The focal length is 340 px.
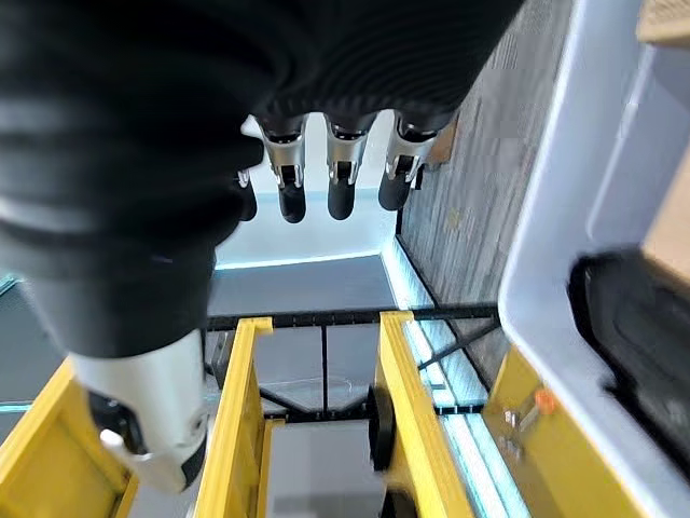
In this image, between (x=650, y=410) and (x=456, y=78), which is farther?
(x=650, y=410)

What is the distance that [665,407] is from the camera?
27.8cm

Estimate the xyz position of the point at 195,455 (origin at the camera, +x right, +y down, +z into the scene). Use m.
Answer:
(-0.033, 0.044, 0.084)

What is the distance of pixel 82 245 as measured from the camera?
0.177 ft

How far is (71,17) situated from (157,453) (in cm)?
7.8

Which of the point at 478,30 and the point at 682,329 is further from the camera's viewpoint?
the point at 682,329

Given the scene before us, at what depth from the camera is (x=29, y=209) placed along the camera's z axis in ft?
0.173

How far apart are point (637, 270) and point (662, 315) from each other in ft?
0.160

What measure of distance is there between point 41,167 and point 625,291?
0.429m

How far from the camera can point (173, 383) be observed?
0.070 meters

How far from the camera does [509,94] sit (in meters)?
0.950

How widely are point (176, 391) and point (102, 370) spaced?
0.014 m

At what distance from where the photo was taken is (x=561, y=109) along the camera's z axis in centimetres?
29.2

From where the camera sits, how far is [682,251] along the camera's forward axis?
276 mm

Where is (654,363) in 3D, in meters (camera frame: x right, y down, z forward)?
(0.277, 0.074, 0.288)

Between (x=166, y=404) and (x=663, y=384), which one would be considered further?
(x=663, y=384)

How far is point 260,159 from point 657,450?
0.400 meters

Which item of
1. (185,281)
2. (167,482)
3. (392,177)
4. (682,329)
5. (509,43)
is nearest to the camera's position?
(185,281)

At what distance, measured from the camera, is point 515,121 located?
940 millimetres

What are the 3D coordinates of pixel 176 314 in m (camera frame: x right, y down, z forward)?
(-0.028, 0.007, 0.062)

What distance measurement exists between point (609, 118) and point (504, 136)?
0.790 meters

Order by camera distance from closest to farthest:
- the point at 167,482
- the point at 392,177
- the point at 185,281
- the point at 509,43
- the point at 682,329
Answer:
the point at 185,281, the point at 167,482, the point at 392,177, the point at 682,329, the point at 509,43

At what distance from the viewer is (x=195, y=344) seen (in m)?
0.072
